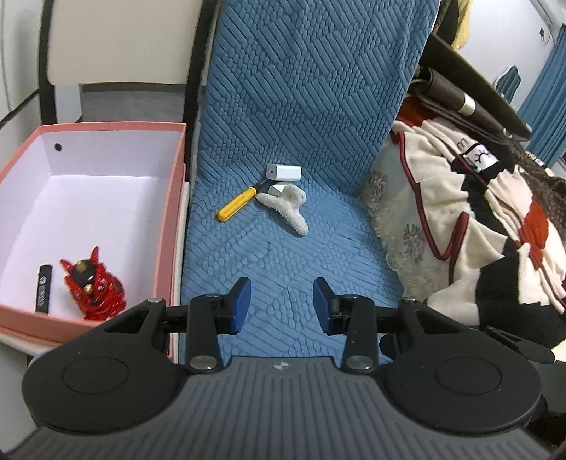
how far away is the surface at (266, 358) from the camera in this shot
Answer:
6.3cm
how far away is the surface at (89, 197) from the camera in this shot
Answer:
38.7cm
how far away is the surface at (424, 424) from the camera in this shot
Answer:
3.7cm
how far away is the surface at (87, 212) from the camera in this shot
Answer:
36.8cm
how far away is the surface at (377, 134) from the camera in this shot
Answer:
48.5cm
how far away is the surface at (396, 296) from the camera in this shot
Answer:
42.2cm
